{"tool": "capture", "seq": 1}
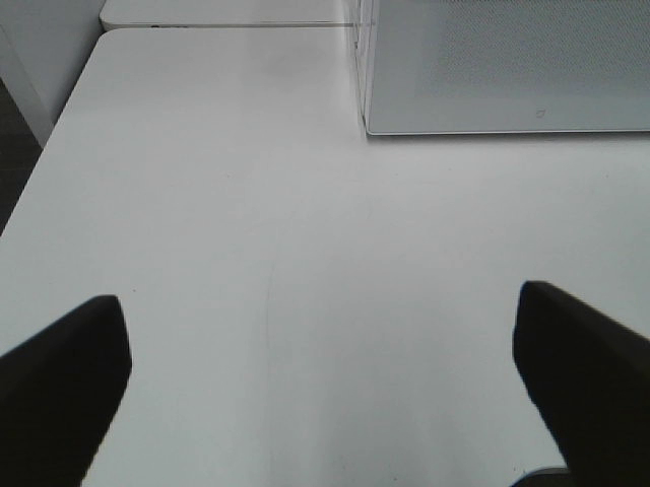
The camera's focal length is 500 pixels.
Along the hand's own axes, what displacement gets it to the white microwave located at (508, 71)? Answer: right: 180 mm / up: 36 mm / forward: 390 mm
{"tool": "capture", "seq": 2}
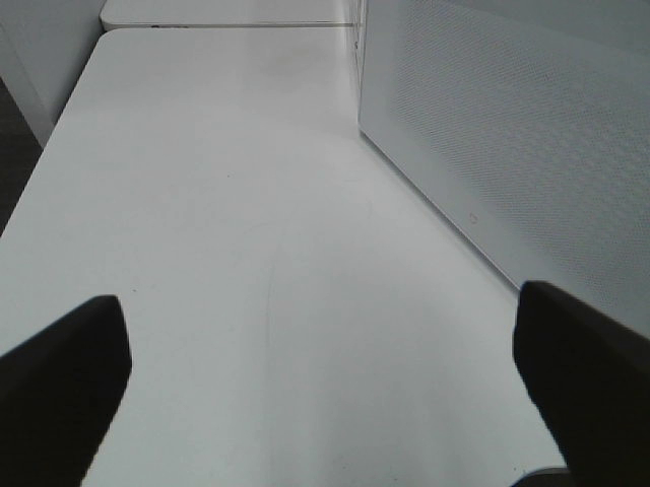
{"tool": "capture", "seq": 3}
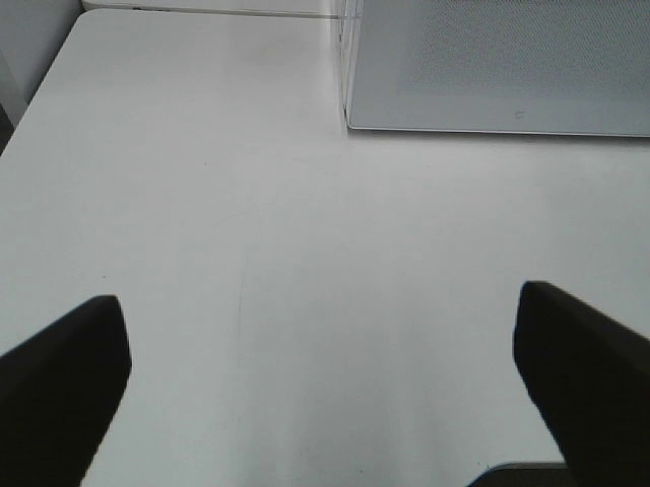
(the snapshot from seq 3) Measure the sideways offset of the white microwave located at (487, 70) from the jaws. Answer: right: 159 mm
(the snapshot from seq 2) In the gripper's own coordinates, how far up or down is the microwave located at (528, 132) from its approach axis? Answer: up: 9 mm
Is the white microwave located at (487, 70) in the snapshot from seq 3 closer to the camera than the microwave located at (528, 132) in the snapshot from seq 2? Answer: no
